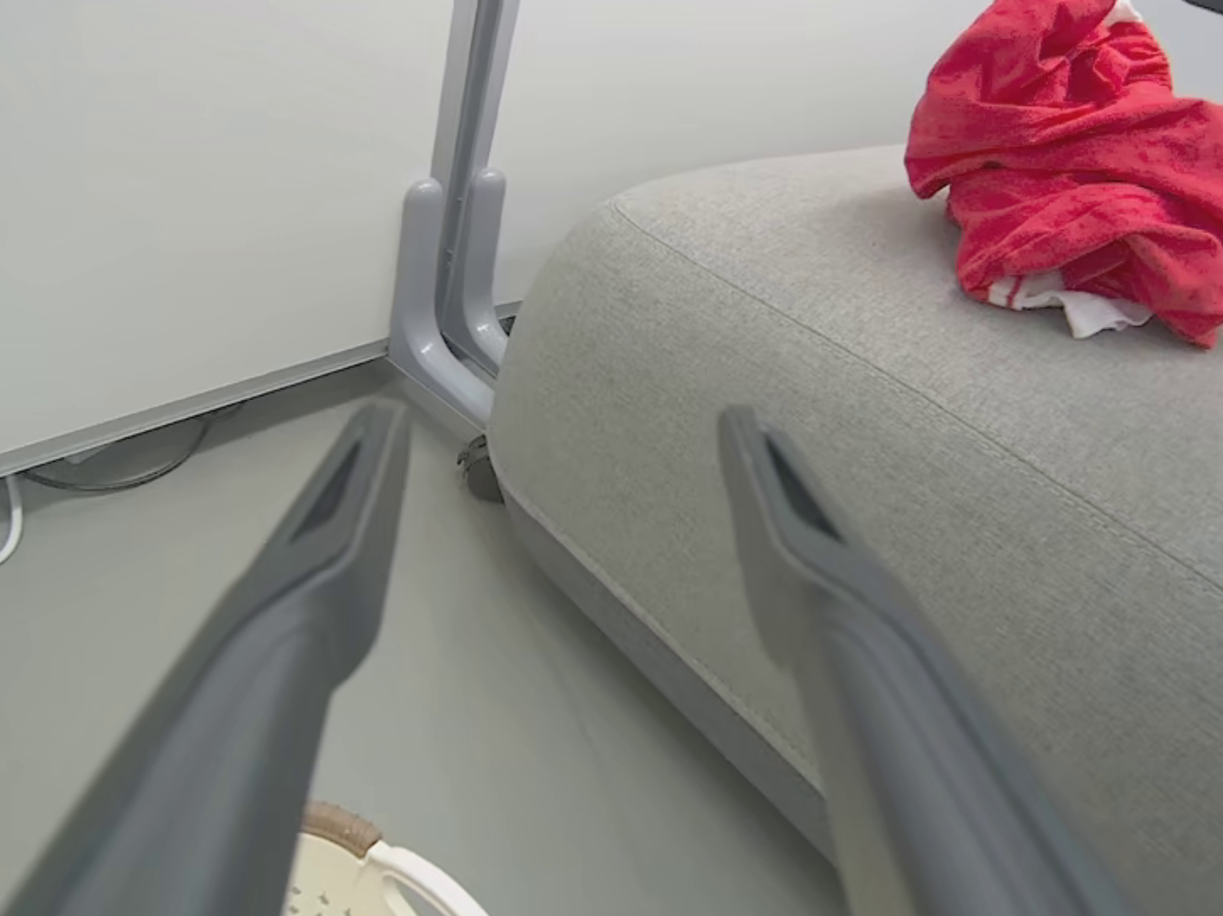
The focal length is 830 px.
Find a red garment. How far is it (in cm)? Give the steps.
Location: (1119, 186)
Edge pixels: (965, 30), (1218, 327)
Apparent size = sqrt((1218 - 965)**2 + (327 - 30)**2) = 390 px
Real size ~ 19.9 cm
Distance = focal length * real size / apparent size = 830 * 19.9 / 390 = 42.4 cm
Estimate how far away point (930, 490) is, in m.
0.377
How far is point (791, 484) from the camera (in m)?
0.088
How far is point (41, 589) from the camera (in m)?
0.580
